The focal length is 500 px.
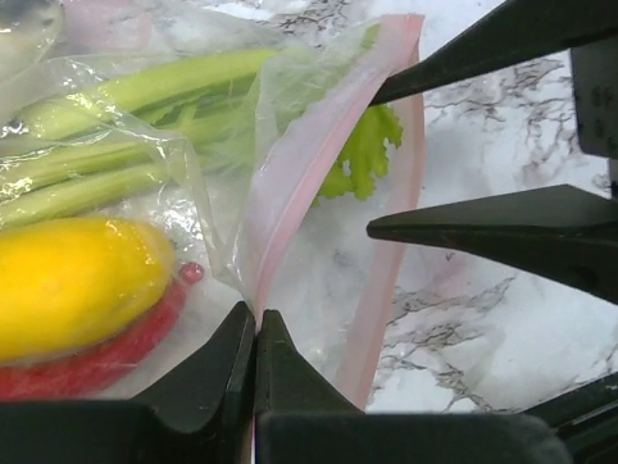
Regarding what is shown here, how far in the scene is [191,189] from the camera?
0.26 m

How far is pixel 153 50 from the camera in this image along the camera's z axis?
0.849 ft

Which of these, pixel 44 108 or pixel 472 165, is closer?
pixel 44 108

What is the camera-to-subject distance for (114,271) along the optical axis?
0.20 metres

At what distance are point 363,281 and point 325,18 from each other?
0.502ft

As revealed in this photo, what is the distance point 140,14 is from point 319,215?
14.3 cm

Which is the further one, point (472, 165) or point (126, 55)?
point (472, 165)

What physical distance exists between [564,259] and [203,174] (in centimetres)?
17.3

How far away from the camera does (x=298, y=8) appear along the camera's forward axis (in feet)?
0.96

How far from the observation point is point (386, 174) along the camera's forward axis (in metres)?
0.26

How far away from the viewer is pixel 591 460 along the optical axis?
32.1 cm

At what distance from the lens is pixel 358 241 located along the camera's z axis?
291mm

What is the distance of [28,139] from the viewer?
8.34 inches

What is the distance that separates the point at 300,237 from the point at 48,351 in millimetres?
140

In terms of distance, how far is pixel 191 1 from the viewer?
0.27 metres

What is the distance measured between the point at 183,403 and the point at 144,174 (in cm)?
18.5

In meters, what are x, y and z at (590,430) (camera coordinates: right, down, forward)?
(0.183, 0.130, 0.331)

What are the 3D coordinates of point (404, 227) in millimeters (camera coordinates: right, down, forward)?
(33, -1, 179)

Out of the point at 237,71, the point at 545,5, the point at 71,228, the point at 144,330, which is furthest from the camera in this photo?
the point at 237,71

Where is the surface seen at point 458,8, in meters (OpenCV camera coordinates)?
(0.093, -0.139, 0.326)

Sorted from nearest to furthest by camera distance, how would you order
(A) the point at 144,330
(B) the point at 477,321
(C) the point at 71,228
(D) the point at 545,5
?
(D) the point at 545,5 → (C) the point at 71,228 → (A) the point at 144,330 → (B) the point at 477,321

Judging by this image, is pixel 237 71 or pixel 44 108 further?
pixel 237 71

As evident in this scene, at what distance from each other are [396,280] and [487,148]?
10.5cm
